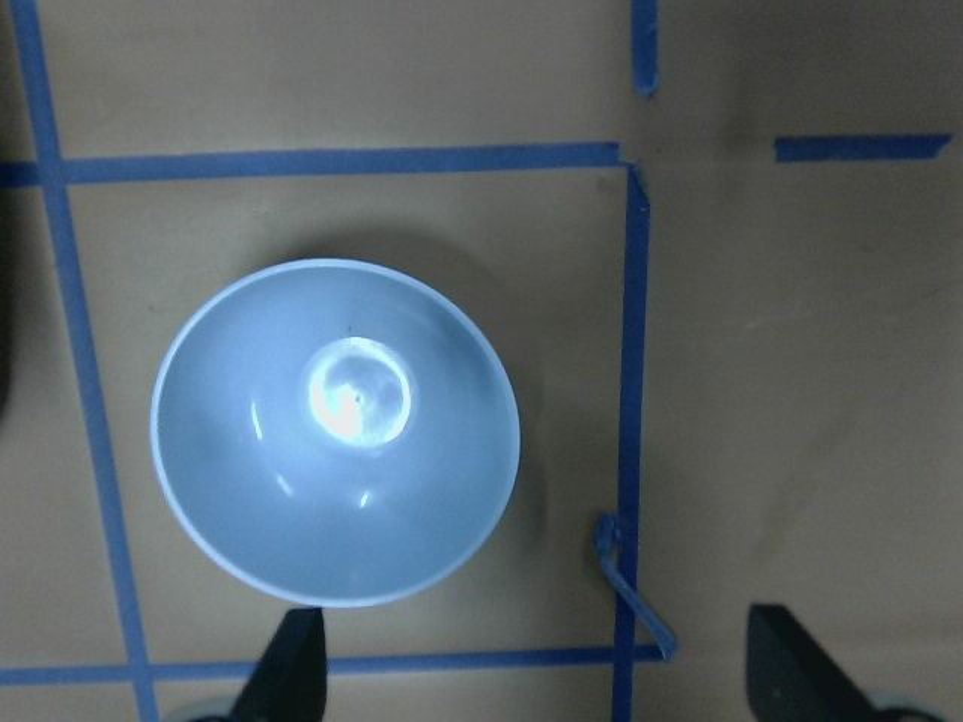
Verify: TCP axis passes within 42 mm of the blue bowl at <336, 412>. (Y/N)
N
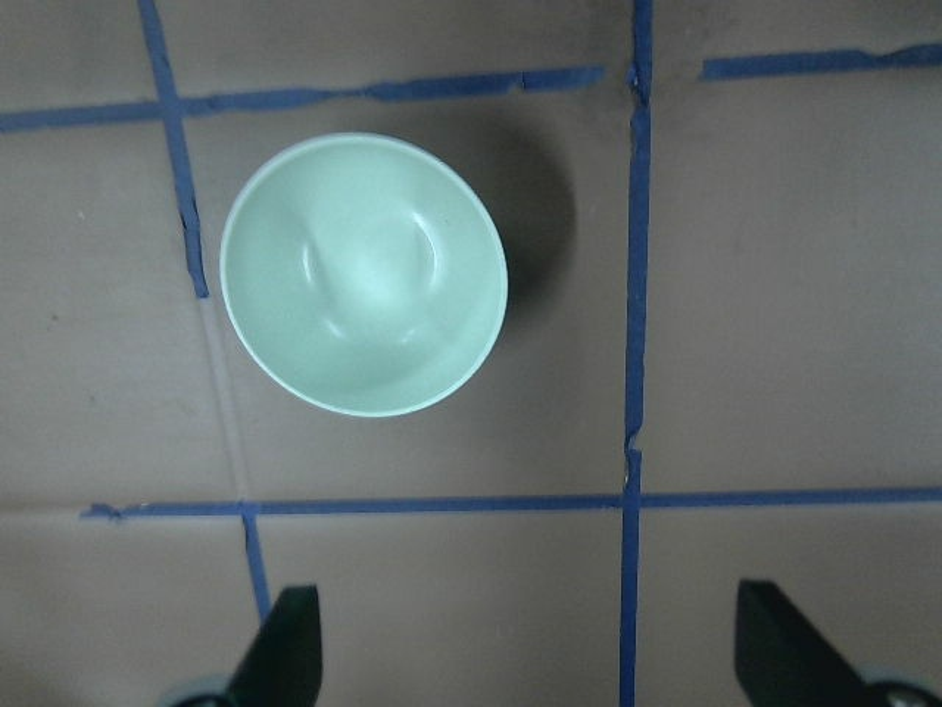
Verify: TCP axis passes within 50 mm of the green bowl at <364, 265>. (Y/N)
N
